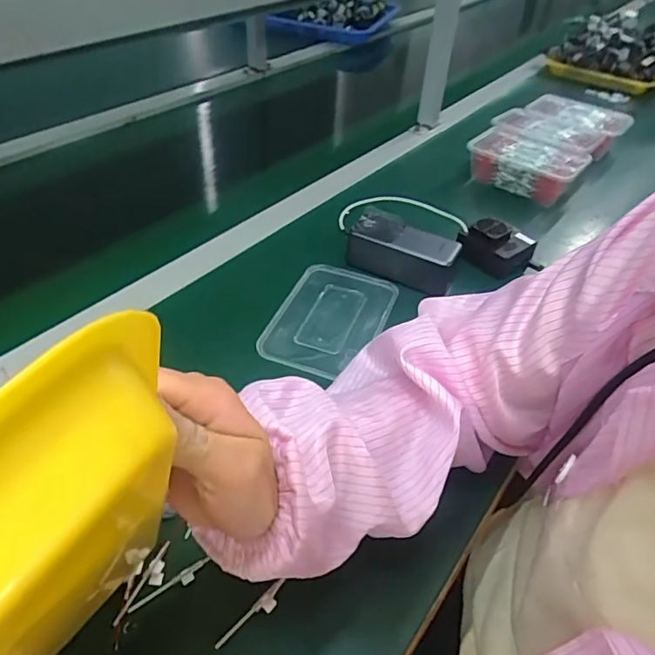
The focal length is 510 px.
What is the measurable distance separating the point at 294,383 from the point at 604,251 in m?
0.193

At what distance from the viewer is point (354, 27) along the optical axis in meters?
1.345

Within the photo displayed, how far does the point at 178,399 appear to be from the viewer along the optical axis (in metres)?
0.218

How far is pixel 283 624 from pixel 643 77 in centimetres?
132.5

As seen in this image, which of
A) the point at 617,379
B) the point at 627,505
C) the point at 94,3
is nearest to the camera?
the point at 627,505

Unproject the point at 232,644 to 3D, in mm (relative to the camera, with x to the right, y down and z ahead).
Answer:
(-62, 206, 330)

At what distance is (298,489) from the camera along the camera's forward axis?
24.9 cm

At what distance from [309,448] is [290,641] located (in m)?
0.149

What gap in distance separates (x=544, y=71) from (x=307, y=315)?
1051mm

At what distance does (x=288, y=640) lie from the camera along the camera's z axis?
33.4 centimetres

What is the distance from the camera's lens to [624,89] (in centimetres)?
114.1

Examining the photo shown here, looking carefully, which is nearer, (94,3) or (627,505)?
(627,505)

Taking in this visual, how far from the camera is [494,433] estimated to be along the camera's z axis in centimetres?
36.8

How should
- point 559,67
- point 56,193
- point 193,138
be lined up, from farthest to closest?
point 559,67
point 193,138
point 56,193

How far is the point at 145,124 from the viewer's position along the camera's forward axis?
92.0 cm

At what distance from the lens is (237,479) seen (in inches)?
8.68

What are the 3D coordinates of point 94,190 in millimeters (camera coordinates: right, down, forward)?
(-420, -247, 915)

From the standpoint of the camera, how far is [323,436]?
28.6 cm

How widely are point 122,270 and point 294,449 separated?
768 mm

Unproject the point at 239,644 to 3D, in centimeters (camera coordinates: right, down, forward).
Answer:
(-5.7, 20.6, 33.1)

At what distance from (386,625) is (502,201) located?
2.077 feet

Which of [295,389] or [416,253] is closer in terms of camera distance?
[295,389]

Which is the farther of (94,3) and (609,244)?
(94,3)
